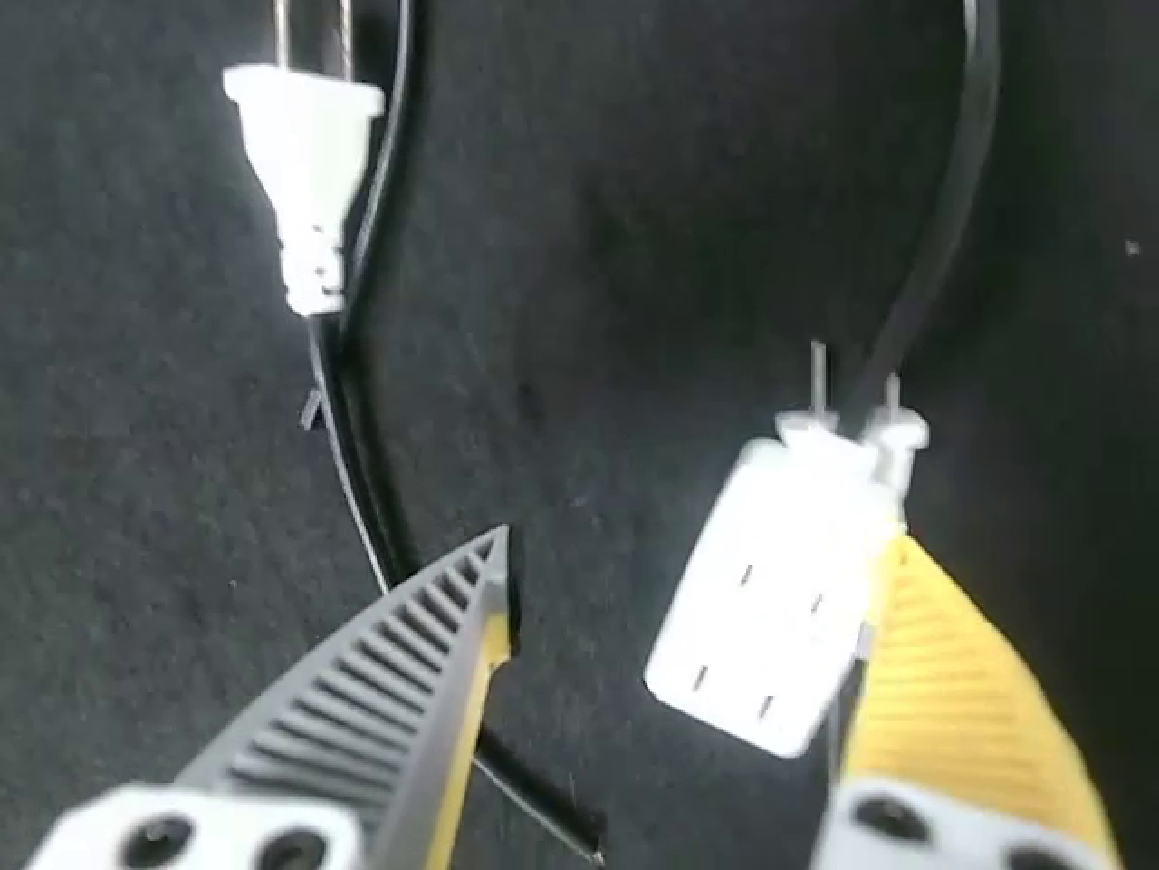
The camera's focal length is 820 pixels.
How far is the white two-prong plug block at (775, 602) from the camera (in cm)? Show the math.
Real span ~ 5.0 cm
Edge pixels: (722, 730), (843, 439)
Span in pixels = sqrt((843 - 722)**2 + (730 - 439)**2) = 315 px
Depth = focal length * real span / span in pixels = 820 * 5.0 / 315 = 13.0 cm
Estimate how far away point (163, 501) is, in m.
0.16
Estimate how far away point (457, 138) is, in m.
0.15
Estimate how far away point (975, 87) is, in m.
0.14
